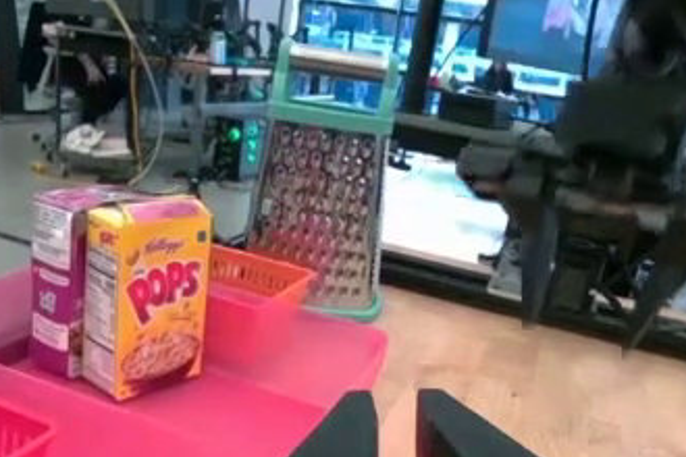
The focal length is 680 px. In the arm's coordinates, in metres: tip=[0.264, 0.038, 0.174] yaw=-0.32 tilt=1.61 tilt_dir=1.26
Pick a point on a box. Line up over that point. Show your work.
Box: pixel (148, 237)
Spot straight below the gripper: below the image
Gap right in the image ≈ -0.116 m
Gap up in the image ≈ 0.310 m
Image right, in the arm's axes = (cos(yaw), sin(yaw)) = (cos(-0.32), sin(-0.32)) = (0.949, -0.315)
Image up, in the arm's axes = (-sin(yaw), cos(yaw)) = (0.315, 0.949)
Move = gap right × image right + gap up × image up = -0.116 × (0.949, -0.315) + 0.310 × (0.315, 0.949) = (-0.012, 0.331) m
Goal = tip + move = (0.264, 0.038) + (-0.012, 0.331) = (0.252, 0.369) m
Length of the move = √((-0.012)² + 0.331²) = 0.331 m
Lined up before moving (within 0.02 m)? 0.331 ≥ 0.02, so no
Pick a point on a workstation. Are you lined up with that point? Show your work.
Workstation: pixel (551, 431)
Spot straight below the gripper: below the image
Gap right in the image ≈ 0.179 m
Gap up in the image ≈ 0.342 m
Image right, in the arm's axes = (cos(yaw), sin(yaw)) = (cos(-0.32), sin(-0.32)) = (0.949, -0.315)
Image up, in the arm's axes = (-sin(yaw), cos(yaw)) = (0.315, 0.949)
Move = gap right × image right + gap up × image up = 0.179 × (0.949, -0.315) + 0.342 × (0.315, 0.949) = (0.278, 0.268) m
Goal = tip + move = (0.264, 0.038) + (0.278, 0.268) = (0.542, 0.306) m
Length of the move = √(0.278² + 0.268²) = 0.386 m
Lined up (within 0.02 m)? 0.386 ≥ 0.02, so no
